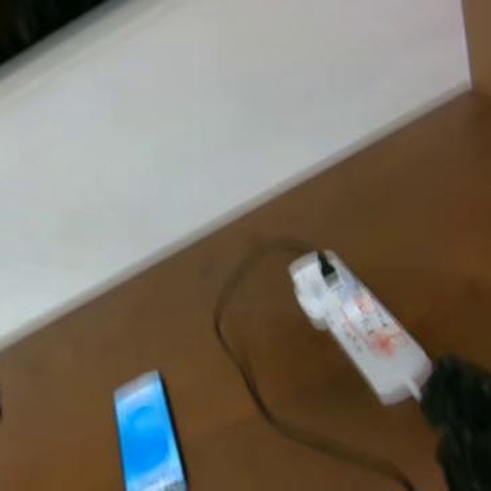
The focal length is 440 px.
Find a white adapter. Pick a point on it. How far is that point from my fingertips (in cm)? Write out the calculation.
Where the fingertips would meet: at (188, 406), depth ≈ 9.5 cm
White adapter: at (344, 308), depth ≈ 51.1 cm
Ahead = object depth - fingertip depth = 51.1 - 9.5 = 41.6 cm
Right of the fingertips ≈ 18.0 cm
Down from the fingertips ≈ 4.0 cm
Total distance = sqrt(ahead^2 + right^2 + down^2) = sqrt(41.6^2 + 18.0^2 + 4.0^2) = 45.5 cm
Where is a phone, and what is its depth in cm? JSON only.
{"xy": [146, 434], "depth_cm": 55.1}
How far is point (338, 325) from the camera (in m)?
0.512
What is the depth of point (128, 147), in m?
0.672
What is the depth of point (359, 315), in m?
0.508
